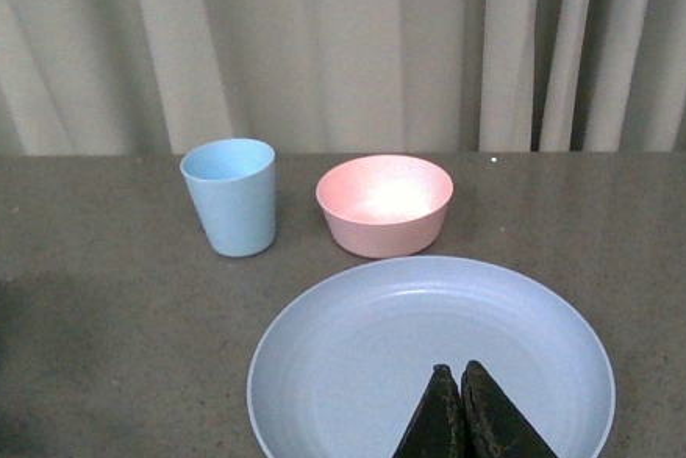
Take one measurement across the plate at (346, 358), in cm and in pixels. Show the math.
Real span ≈ 21.8 cm
Opposite edges: (250, 414), (600, 345)
Span in pixels = √((600 − 250)² + (414 − 345)²) = 357 px
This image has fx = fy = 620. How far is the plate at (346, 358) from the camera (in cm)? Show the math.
Depth = focal length × real span ÷ span in pixels = 620 × 21.8 ÷ 357 = 37.9 cm
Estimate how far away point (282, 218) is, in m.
0.583
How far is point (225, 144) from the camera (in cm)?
54.0
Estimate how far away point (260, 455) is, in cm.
36.3
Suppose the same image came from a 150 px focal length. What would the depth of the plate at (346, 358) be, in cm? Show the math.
Depth = focal length × real span ÷ span in pixels = 150 × 21.8 ÷ 357 = 9.2 cm
